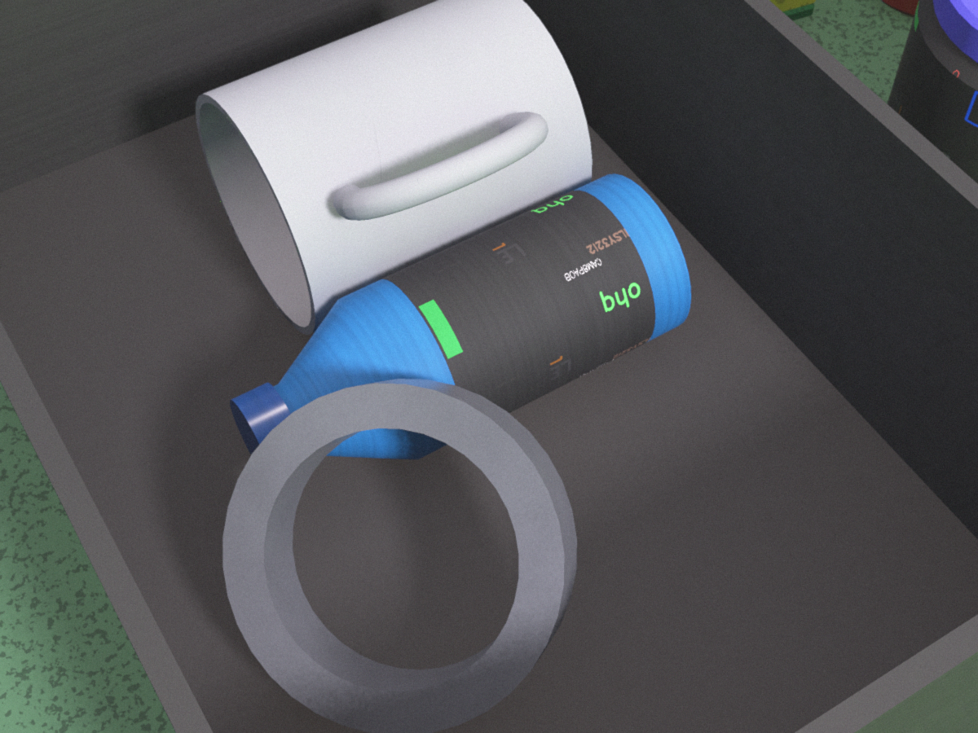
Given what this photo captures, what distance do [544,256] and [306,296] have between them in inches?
4.15

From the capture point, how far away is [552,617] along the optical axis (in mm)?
385

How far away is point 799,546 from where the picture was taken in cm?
45.5

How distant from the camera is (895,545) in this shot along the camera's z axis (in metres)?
0.46

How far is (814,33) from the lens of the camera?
1.999ft

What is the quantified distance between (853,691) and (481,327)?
16.2 centimetres

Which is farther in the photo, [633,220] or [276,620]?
[633,220]

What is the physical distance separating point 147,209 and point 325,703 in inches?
9.14

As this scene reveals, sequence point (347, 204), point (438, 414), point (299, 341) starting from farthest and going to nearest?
point (299, 341) > point (347, 204) > point (438, 414)

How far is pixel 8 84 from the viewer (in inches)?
20.32

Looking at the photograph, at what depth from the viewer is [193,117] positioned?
0.57 metres

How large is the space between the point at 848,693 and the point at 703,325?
0.483ft

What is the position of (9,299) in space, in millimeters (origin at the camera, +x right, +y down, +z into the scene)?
(-180, -25, 518)

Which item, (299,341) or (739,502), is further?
(299,341)

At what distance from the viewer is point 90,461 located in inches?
18.70

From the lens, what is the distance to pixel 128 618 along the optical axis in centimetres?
31.2

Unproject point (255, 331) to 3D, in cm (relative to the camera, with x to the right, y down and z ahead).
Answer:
(-8.6, -1.3, 50.8)
